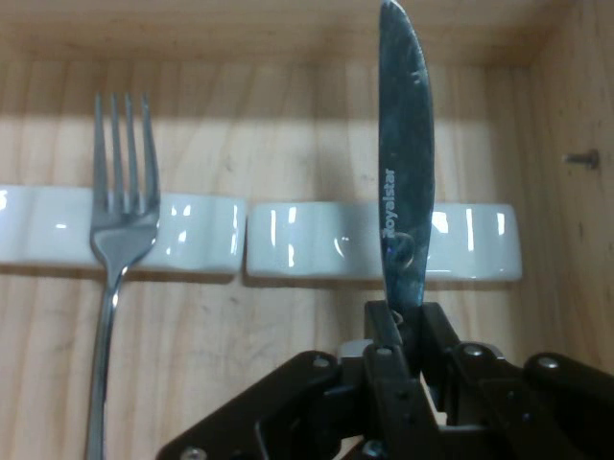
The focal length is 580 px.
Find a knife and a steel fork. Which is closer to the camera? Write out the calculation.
Knife: at (406, 103), depth ≈ 17.5 cm
Steel fork: at (125, 216), depth ≈ 22.7 cm
Depths: 17.5 < 22.7
Closer: knife
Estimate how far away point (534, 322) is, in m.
0.232
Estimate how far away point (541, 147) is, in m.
0.254
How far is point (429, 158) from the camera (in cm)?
17.5
